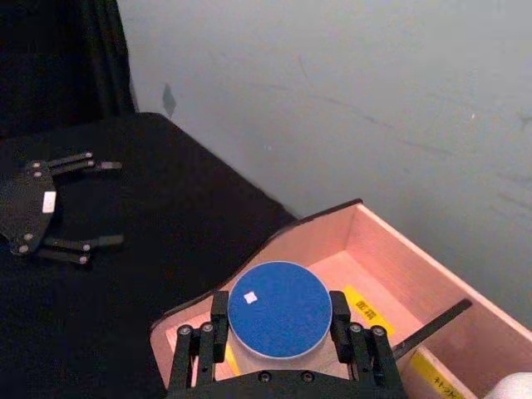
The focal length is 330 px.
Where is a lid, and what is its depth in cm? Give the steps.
Pixel: (280, 308)
Opposite edges: (228, 310), (332, 310)
Apparent span = 332 - 228 = 104 px
Physical span ~ 4.6 cm
Depth = focal length * physical span / apparent span = 330 * 4.6 / 104 = 14.6 cm
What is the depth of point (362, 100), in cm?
32.1
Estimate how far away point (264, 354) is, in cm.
13.4
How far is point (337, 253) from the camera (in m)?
0.302
